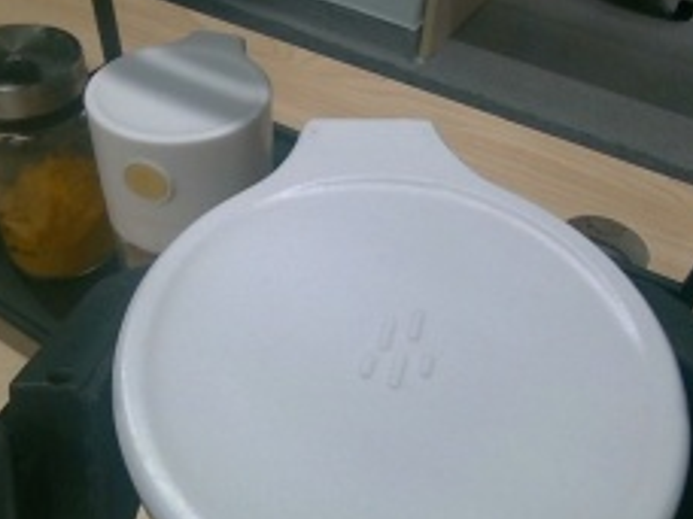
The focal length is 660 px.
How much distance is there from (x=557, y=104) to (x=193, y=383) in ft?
5.699

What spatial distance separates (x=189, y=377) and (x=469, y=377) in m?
0.031

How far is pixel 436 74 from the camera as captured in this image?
174.8 centimetres

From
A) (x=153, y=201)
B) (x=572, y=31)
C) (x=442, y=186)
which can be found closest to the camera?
(x=442, y=186)

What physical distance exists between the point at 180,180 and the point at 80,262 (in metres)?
0.151

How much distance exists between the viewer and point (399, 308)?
81 mm

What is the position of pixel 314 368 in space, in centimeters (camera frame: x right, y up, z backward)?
(-0.4, -1.2, -7.5)

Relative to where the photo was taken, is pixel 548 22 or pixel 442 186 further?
pixel 548 22

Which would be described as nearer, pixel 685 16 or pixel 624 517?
pixel 624 517

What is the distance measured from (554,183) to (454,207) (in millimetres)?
339

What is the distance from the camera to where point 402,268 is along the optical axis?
3.36 inches

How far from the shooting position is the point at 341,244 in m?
0.087

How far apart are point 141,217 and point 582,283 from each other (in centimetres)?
15.3

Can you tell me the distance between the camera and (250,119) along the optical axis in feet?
0.659

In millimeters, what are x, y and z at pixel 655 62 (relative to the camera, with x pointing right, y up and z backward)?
(836, 537, -1843)

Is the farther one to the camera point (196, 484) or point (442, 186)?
point (442, 186)

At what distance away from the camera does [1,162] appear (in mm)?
267

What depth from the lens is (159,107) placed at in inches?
7.71

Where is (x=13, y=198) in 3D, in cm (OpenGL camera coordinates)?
(-14.6, 2.7, -28.3)

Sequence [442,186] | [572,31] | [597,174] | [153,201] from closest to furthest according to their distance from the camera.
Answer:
[442,186] → [153,201] → [597,174] → [572,31]

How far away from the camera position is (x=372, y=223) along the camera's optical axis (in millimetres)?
90

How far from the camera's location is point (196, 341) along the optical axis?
7.6cm

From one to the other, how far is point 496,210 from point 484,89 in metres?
1.699
